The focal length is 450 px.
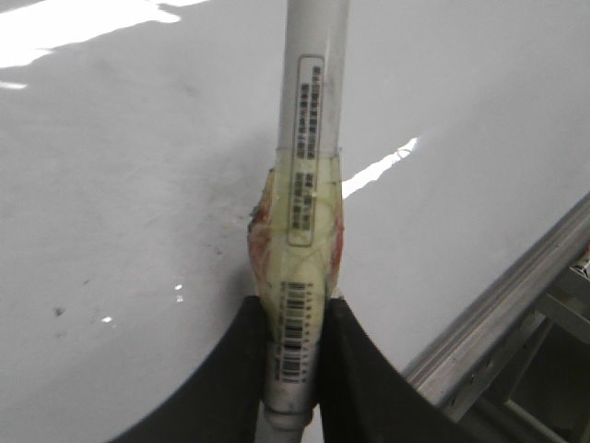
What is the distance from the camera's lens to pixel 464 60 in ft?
0.68

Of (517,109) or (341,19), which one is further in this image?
(517,109)

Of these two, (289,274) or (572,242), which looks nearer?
(289,274)

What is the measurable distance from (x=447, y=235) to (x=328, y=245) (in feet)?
0.35

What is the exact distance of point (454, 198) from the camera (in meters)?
0.19

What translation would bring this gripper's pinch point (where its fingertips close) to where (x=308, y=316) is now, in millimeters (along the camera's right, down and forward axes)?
(3, -9, -19)

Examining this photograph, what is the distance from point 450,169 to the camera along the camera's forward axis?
194 mm

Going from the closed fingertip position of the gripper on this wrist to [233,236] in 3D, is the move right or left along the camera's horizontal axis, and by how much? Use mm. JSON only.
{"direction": "left", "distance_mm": 20}

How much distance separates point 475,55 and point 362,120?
0.07 meters

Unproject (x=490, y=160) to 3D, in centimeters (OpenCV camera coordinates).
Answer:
(8.8, -1.9, 20.6)

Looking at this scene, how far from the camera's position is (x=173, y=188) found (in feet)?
0.47

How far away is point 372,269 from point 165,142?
87 mm

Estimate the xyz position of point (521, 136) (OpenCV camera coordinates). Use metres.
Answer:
(0.107, -0.032, 0.218)

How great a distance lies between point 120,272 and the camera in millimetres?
131

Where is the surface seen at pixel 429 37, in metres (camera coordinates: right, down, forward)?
(0.058, -0.072, 0.200)

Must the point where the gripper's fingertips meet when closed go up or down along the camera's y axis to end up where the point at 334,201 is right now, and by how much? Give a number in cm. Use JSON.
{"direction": "up", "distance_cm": 3.3}

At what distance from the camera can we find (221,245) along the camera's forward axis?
145 mm

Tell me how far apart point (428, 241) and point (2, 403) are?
0.15m

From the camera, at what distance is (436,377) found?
0.569 feet

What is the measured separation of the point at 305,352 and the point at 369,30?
0.14m

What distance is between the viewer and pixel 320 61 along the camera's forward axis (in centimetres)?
9.3

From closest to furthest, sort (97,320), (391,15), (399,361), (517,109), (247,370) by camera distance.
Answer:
1. (247,370)
2. (97,320)
3. (399,361)
4. (391,15)
5. (517,109)

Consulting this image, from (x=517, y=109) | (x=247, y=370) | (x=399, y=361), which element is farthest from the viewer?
(x=517, y=109)

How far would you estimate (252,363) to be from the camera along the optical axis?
8.3 cm

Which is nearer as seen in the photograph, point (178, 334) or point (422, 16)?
point (178, 334)

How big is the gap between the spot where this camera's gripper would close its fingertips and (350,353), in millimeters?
32

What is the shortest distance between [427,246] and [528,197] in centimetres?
6.9
